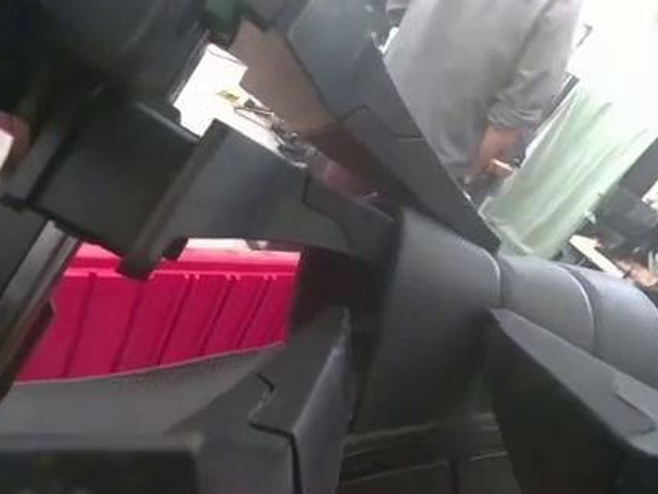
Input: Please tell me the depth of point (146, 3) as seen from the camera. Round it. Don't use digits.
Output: Eight centimetres.
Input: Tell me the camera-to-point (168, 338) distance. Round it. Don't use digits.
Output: Thirty-eight centimetres.
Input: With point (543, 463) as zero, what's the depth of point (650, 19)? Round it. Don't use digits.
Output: Three hundred fifty-five centimetres.
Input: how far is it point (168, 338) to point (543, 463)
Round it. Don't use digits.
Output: Thirty-four centimetres.
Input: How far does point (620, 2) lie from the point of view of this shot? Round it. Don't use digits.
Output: Three hundred seventy-six centimetres.
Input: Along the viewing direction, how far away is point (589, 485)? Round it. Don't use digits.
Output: Six centimetres.
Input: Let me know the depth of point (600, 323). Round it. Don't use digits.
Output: Twelve centimetres.
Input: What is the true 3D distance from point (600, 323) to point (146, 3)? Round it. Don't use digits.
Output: Twelve centimetres.
